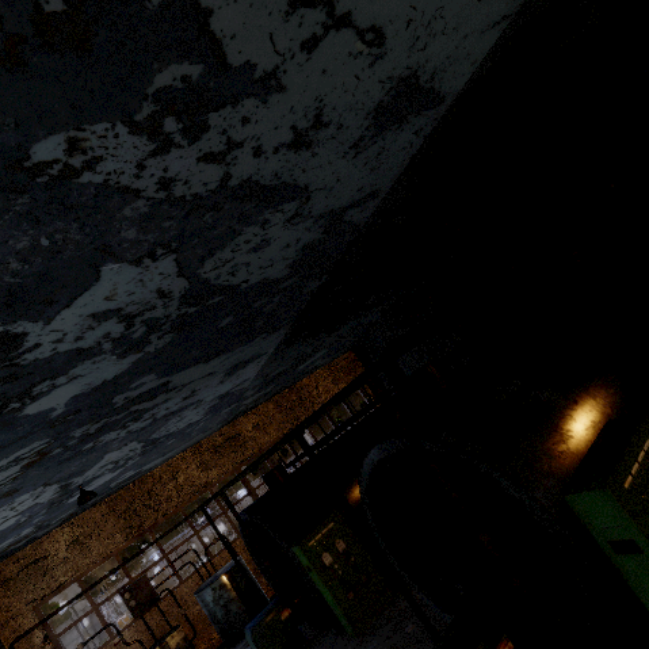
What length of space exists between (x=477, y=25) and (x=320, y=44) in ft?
7.48

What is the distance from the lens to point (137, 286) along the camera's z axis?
206 inches

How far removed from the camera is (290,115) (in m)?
4.30

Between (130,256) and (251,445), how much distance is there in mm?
16359

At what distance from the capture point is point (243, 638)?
14.5 m

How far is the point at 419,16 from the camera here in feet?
13.8

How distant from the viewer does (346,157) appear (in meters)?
5.63

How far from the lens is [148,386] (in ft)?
27.9

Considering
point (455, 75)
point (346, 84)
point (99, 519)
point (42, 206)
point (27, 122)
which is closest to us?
point (27, 122)

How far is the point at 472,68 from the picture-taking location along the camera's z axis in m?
5.64

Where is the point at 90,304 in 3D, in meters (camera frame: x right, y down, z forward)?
(-2.57, -0.20, 4.94)

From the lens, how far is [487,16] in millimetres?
4879

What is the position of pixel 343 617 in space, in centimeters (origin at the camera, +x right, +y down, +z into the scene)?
(44, 669, 948)

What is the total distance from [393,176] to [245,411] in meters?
14.8

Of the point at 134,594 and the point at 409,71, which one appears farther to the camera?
the point at 134,594

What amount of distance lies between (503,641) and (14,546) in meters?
15.2

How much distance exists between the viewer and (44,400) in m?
6.26

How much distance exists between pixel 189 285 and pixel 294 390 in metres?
16.4

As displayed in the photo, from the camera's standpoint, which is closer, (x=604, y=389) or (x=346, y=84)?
(x=346, y=84)

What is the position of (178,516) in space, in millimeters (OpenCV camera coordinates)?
(-16579, 22046, 49042)

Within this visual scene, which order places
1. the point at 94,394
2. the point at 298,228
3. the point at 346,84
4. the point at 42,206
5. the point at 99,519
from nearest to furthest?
the point at 42,206, the point at 346,84, the point at 298,228, the point at 94,394, the point at 99,519

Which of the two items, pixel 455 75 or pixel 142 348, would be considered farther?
pixel 142 348

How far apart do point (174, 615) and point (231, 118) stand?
1769 cm
